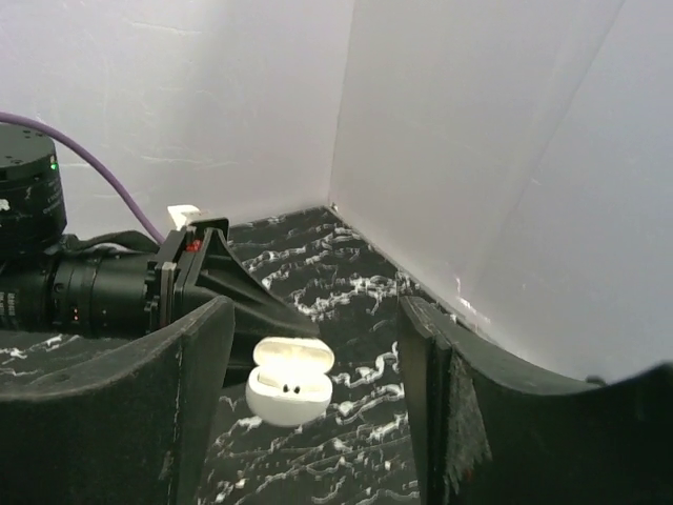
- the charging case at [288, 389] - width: 48 millimetres
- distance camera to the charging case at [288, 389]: 230 millimetres
